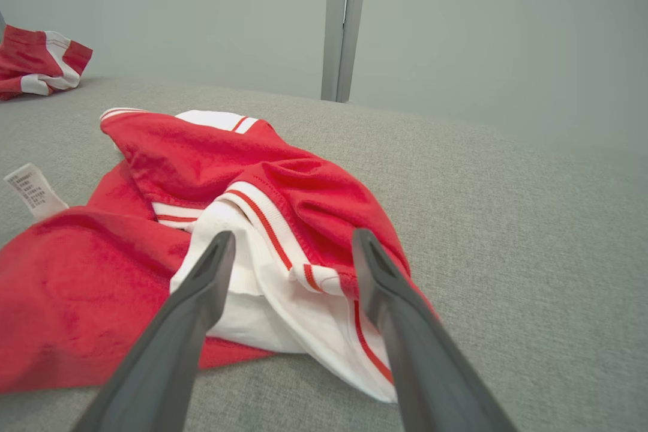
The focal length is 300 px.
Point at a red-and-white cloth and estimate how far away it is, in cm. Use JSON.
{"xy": [35, 63], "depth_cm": 38.7}
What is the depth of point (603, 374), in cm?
13.8
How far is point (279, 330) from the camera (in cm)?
14.3
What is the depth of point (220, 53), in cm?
69.3
